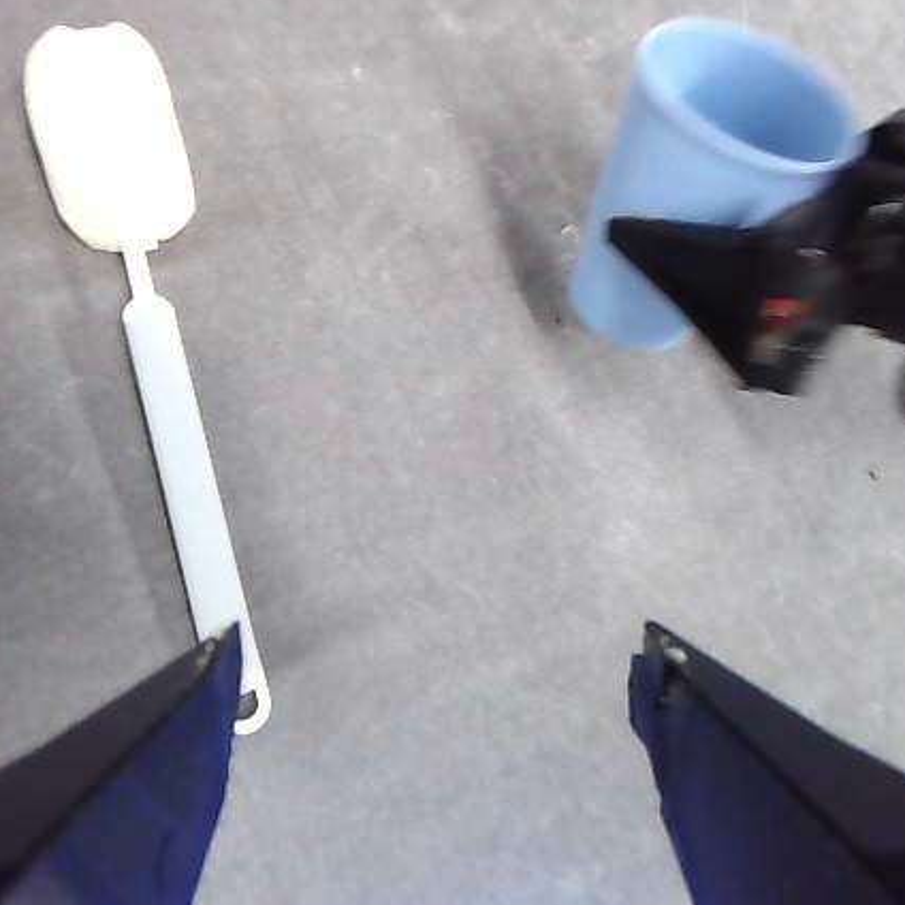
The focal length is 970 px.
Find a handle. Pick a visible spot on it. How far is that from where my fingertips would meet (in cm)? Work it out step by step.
Where the fingertips would meet: at (440, 658), depth ≈ 13.3 cm
Handle: at (218, 605), depth ≈ 34.1 cm
Ahead = object depth - fingertip depth = 34.1 - 13.3 = 20.8 cm
Right of the fingertips ≈ -7.8 cm
Down from the fingertips ≈ 2.3 cm
Straight-line distance = sqrt(ahead^2 + right^2 + down^2) = sqrt(20.8^2 + (-7.8)^2 + 2.3^2) = 22.3 cm
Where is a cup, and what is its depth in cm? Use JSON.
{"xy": [684, 152], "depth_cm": 34.2}
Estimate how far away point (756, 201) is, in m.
0.347
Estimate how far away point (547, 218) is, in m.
0.500
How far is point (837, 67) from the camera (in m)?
0.650
